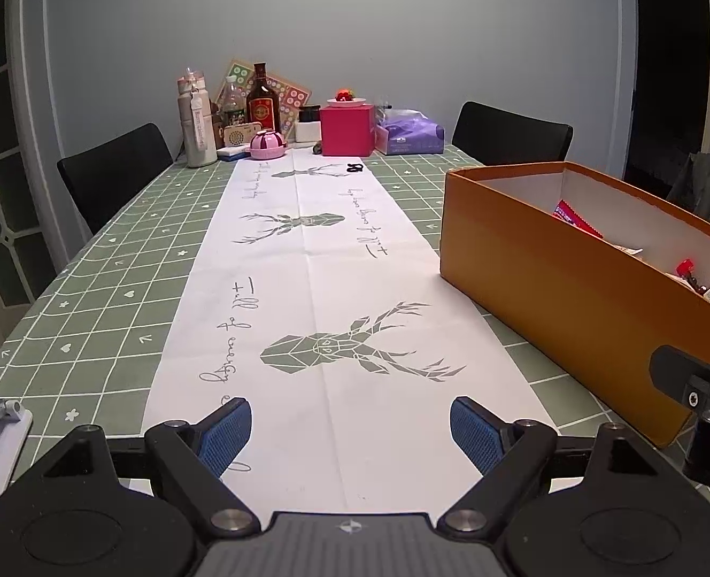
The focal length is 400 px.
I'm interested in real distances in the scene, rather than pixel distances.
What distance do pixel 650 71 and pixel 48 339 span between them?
144.03 inches

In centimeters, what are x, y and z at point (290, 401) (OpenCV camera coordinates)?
(-4.7, 8.1, 27.8)

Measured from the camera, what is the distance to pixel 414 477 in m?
0.22

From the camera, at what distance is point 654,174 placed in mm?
2670

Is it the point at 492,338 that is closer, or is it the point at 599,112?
the point at 492,338

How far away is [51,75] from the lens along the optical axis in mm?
894

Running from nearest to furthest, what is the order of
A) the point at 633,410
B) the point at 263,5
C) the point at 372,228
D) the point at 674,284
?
1. the point at 674,284
2. the point at 633,410
3. the point at 372,228
4. the point at 263,5

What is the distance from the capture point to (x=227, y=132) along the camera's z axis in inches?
41.32

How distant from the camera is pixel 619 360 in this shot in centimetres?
24.1

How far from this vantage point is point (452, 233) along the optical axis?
39.0 cm

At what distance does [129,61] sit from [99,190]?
553 millimetres

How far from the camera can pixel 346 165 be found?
33.29 inches

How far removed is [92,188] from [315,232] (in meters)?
0.56

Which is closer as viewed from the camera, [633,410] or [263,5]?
[633,410]

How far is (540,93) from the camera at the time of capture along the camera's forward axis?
1174mm

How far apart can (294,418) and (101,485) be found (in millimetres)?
212

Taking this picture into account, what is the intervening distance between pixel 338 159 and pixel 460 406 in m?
0.84

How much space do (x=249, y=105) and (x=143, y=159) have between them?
0.36 metres

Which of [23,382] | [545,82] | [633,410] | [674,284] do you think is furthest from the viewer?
[545,82]

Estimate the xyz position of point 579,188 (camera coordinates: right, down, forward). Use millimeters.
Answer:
(287, -131, 445)

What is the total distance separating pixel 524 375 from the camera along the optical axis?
293 millimetres

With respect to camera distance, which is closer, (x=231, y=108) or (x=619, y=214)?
(x=619, y=214)

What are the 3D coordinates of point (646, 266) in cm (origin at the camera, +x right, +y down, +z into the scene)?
(18.9, -1.7, 20.8)
